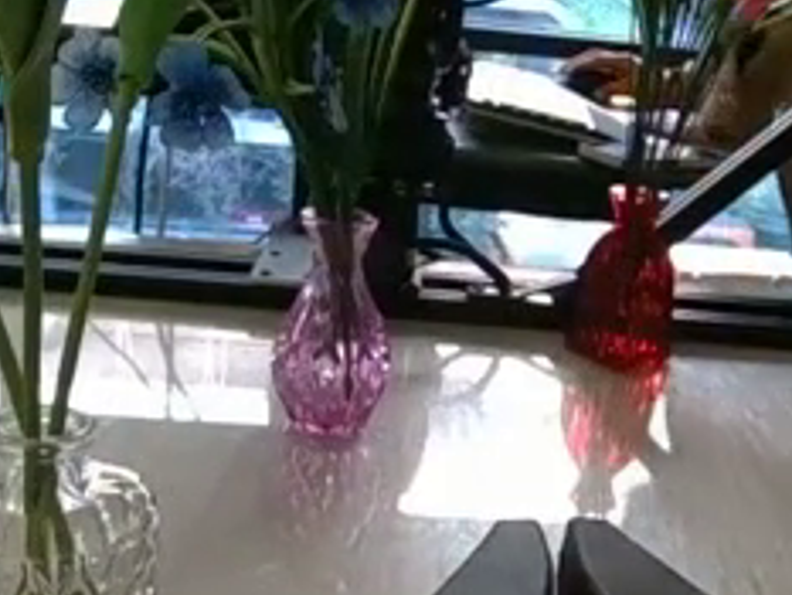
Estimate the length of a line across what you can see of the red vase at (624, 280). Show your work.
Real size ~ 6.2 cm
Opposite edges: (579, 280), (671, 280)
Size in pixels = 671 - 579 = 92 px
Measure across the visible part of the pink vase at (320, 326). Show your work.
Real size ~ 5.1 cm
Opposite edges: (283, 326), (382, 326)
Size in pixels = 382 - 283 = 99 px
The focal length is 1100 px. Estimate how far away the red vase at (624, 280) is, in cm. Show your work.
Distance = focal length * real size / size in pixels = 1100 * 6.2 / 92 = 74.1 cm
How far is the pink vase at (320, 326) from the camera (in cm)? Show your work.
Distance = focal length * real size / size in pixels = 1100 * 5.1 / 99 = 56.7 cm
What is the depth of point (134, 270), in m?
0.770
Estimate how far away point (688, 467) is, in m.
0.579
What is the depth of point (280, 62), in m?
0.482
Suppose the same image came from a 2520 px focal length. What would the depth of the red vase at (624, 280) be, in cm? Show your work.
Distance = focal length * real size / size in pixels = 2520 * 6.2 / 92 = 169.8 cm
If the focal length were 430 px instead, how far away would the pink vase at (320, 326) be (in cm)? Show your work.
Distance = focal length * real size / size in pixels = 430 * 5.1 / 99 = 22.2 cm
